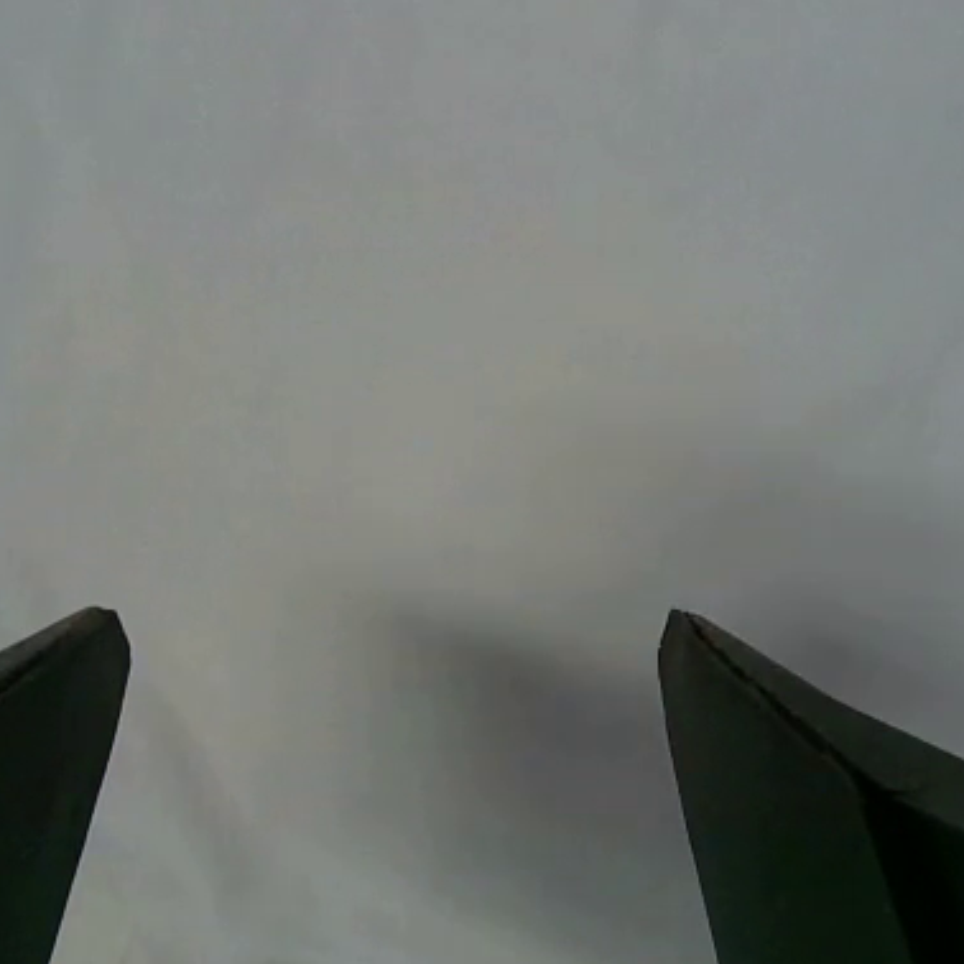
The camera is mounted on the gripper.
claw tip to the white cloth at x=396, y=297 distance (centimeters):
12.8
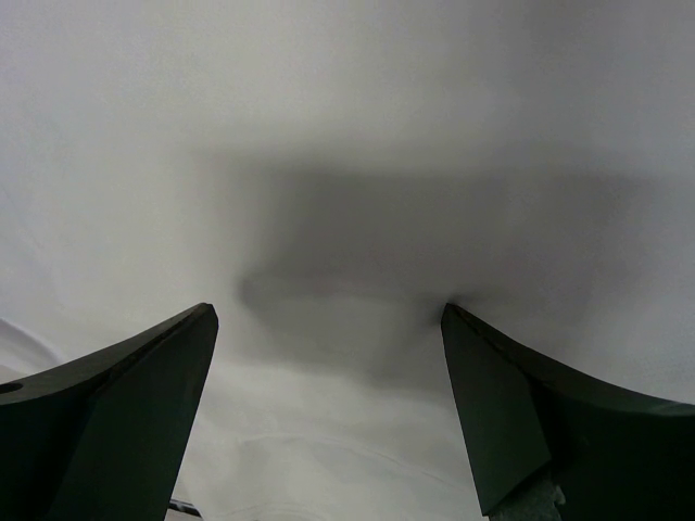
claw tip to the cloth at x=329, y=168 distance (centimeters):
5.2
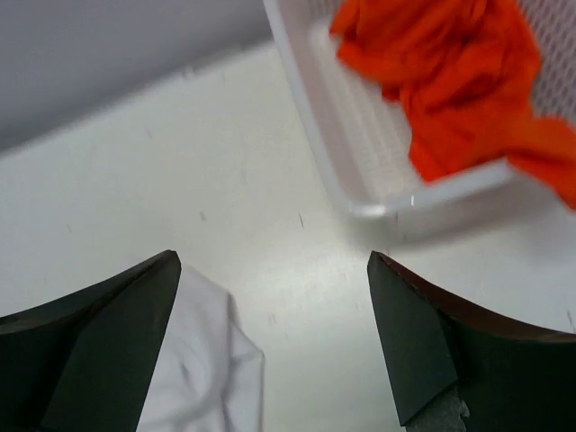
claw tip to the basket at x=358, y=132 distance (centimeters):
30.9
